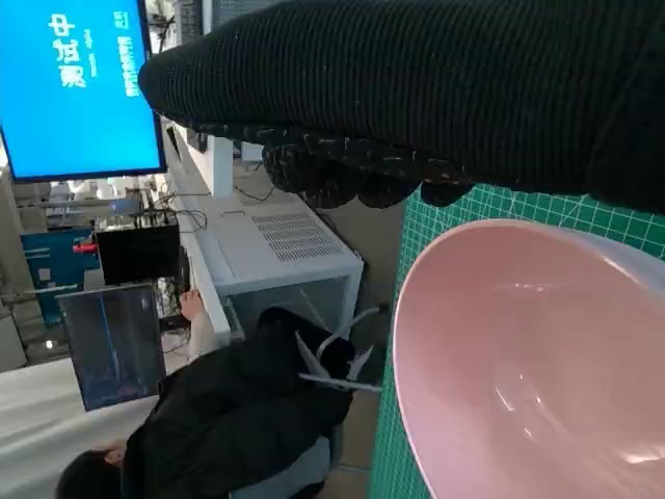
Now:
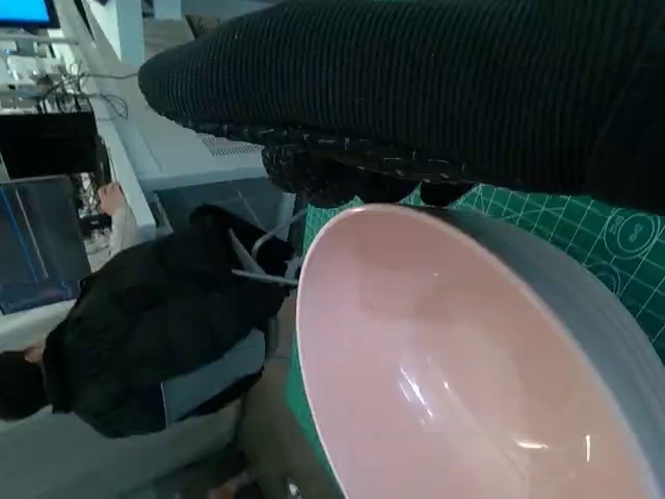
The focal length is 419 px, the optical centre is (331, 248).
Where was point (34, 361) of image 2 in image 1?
[113, 462]
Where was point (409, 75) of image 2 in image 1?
on the gripper
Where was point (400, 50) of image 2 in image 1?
on the gripper
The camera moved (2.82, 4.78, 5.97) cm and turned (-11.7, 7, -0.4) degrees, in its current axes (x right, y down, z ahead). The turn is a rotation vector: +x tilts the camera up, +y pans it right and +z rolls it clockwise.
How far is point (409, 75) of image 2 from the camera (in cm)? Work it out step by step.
In image 1: it moves with the camera, so can't triangulate
Depth ≈ 5.8 cm
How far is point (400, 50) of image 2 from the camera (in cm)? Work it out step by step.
In image 1: it moves with the camera, so can't triangulate
Depth ≈ 5.7 cm
